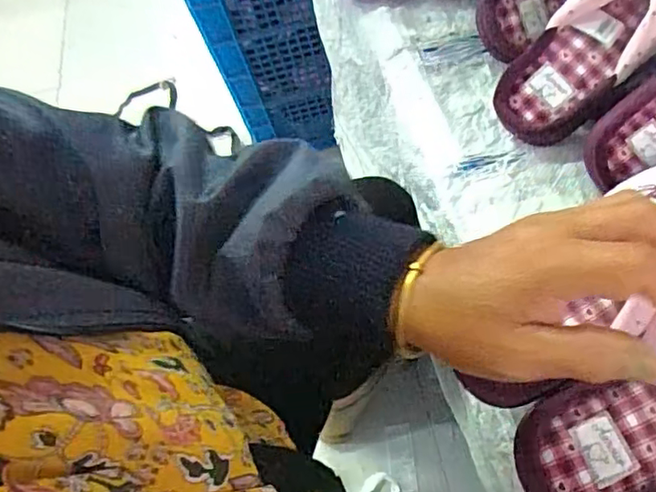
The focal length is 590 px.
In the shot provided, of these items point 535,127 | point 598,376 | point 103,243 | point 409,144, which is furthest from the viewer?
point 409,144

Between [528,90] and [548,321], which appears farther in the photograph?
[528,90]

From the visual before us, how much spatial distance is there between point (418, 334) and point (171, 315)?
13.7cm

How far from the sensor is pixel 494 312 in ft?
0.833

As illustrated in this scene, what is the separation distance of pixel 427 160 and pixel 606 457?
0.859 feet

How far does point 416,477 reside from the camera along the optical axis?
84.1cm

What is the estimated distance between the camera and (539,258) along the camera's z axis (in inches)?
9.58

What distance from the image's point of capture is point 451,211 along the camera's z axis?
45.2cm

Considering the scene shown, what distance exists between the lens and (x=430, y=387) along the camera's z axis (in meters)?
0.863

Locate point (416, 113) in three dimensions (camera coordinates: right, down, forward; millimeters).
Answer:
(79, -116, 502)

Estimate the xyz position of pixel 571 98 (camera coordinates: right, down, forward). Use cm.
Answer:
(19.1, -11.6, 43.0)

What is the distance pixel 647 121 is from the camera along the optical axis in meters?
0.387

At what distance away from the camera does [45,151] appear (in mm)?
295

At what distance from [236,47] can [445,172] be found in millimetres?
589

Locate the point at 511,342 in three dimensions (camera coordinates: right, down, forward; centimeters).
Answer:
(8.2, 4.2, 25.1)

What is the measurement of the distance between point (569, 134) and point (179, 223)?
302mm

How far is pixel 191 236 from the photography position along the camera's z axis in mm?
314

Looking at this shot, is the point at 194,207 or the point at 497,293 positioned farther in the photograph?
the point at 194,207

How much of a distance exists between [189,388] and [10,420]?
0.326 ft

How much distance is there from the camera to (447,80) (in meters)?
0.511

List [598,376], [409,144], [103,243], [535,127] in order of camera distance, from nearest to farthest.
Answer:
[598,376] < [103,243] < [535,127] < [409,144]

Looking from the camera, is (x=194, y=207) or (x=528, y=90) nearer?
(x=194, y=207)

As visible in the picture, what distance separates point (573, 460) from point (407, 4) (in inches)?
16.81
